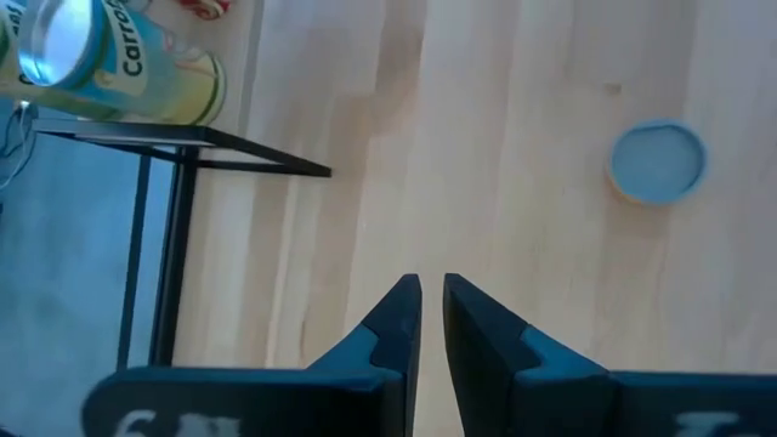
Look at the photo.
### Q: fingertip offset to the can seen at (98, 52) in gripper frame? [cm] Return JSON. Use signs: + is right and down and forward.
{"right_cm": -18.1, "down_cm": -7.1, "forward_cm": 14.9}

